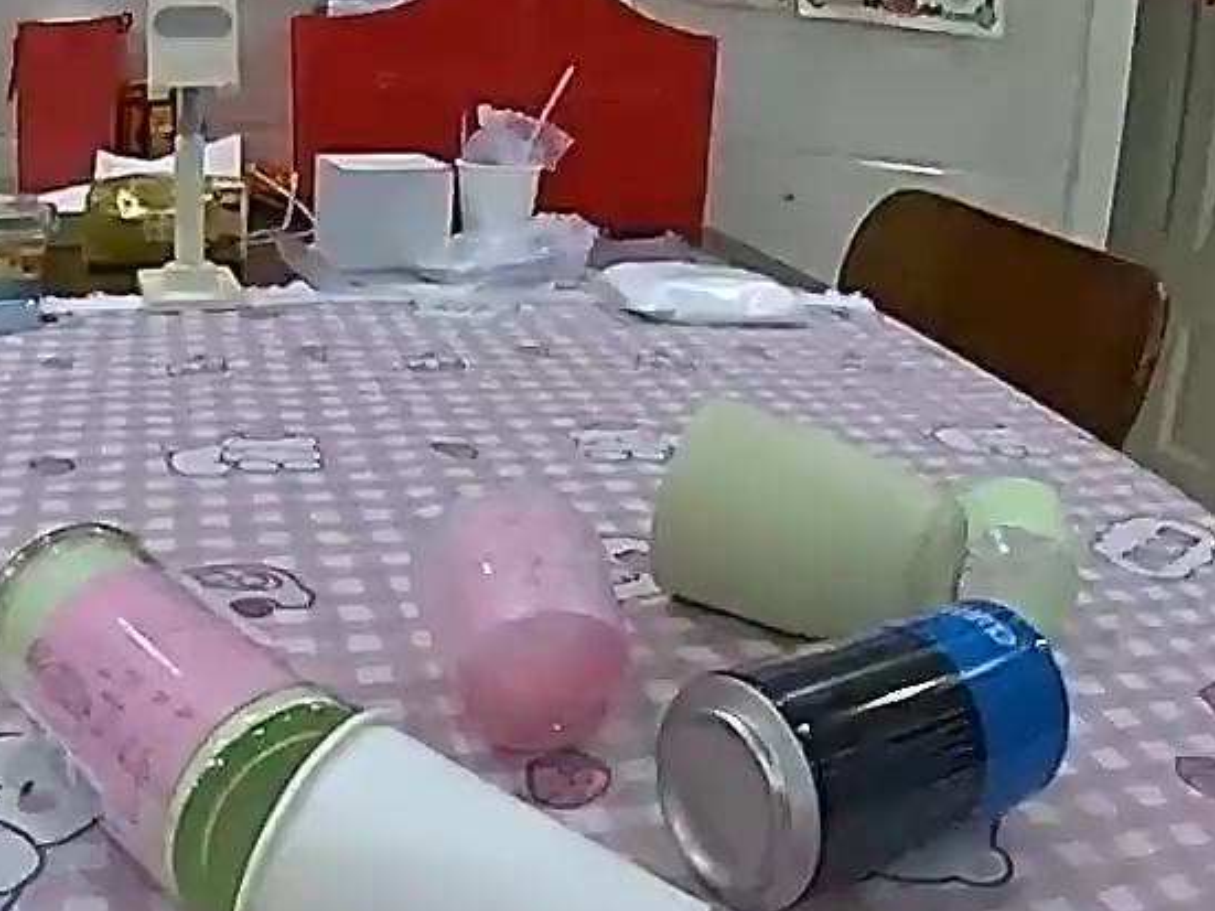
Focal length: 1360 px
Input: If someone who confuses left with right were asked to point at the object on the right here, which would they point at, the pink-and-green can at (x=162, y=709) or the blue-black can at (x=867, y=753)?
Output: the pink-and-green can
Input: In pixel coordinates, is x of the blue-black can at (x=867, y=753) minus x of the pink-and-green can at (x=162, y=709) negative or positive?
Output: positive
